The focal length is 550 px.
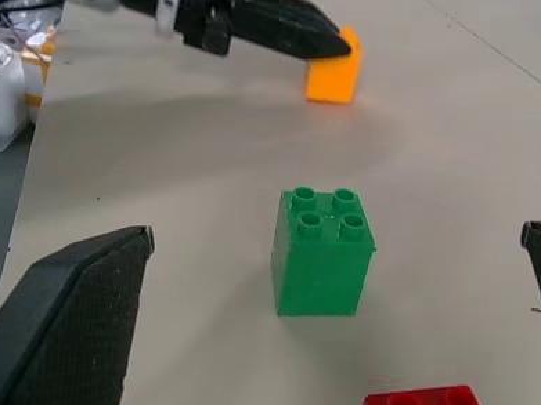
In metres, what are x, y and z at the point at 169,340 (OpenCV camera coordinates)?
(-0.035, 0.049, 0.197)

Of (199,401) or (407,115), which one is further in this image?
(407,115)

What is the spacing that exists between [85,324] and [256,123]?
0.262 m

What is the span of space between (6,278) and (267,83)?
0.222 meters

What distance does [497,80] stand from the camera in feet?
1.456

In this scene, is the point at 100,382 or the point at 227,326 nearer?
the point at 100,382

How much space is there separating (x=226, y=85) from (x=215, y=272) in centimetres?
17.8

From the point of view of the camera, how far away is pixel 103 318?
0.271 feet

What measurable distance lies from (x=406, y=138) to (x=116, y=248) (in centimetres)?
27.9

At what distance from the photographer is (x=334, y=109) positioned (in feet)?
1.176

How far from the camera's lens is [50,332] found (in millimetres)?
67

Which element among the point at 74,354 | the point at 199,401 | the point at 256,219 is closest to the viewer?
the point at 74,354

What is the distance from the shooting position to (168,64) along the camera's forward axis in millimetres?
383

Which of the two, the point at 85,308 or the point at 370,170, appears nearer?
the point at 85,308

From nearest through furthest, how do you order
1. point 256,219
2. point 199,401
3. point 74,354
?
point 74,354, point 199,401, point 256,219

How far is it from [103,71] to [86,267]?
30.9 cm

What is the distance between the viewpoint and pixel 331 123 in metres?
0.343

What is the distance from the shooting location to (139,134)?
0.996ft

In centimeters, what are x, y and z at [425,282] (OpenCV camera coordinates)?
(6.7, 3.5, 23.4)

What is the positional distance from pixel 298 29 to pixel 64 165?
0.496 feet

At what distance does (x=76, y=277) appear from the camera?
0.075 metres

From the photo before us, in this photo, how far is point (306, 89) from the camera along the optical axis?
1.201ft

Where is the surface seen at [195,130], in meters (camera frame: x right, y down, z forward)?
(-0.042, -0.041, 0.315)
